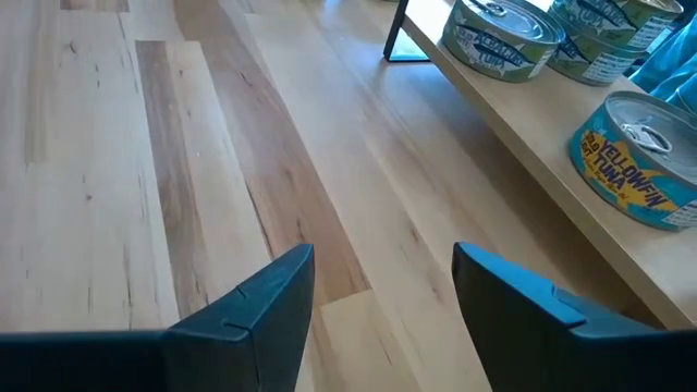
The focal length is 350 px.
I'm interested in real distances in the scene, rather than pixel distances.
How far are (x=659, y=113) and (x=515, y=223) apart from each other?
0.360 ft

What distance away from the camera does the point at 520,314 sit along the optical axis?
0.070m

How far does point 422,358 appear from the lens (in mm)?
164

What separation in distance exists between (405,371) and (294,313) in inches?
3.90

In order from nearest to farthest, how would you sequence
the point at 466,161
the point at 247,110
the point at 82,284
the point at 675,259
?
the point at 82,284 → the point at 675,259 → the point at 247,110 → the point at 466,161

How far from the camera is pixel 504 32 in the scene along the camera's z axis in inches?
9.31

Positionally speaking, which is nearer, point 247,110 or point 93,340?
point 93,340

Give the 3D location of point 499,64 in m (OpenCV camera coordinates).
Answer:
(0.103, -0.094, 0.252)

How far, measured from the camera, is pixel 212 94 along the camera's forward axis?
0.792 ft

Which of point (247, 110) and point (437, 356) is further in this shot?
point (247, 110)

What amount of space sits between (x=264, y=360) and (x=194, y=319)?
0.015 m

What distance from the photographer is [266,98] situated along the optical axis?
253mm

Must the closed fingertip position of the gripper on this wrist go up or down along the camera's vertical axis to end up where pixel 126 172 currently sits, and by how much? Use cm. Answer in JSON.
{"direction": "up", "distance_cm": 3.1}

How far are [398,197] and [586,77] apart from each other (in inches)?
8.01

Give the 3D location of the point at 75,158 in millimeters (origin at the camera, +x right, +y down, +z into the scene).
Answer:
(-147, -20, 184)

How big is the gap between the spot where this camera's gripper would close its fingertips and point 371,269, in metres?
0.081

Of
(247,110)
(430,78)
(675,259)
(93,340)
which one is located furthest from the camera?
(430,78)

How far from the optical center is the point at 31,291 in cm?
14.1

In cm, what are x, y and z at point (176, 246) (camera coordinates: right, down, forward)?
(-8.5, 2.4, 16.8)

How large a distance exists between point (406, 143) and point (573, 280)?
14.0cm

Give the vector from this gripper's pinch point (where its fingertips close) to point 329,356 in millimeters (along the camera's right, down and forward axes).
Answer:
(-22, 52, 45)

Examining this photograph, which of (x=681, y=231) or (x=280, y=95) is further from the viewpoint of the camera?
(x=280, y=95)

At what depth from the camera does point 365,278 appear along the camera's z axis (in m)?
0.183

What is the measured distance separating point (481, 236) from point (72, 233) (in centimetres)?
21.7

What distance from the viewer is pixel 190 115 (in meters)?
0.223

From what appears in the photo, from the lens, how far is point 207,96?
0.239 meters

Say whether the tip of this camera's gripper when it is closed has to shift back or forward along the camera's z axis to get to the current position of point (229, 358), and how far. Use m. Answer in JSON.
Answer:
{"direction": "back", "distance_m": 0.059}
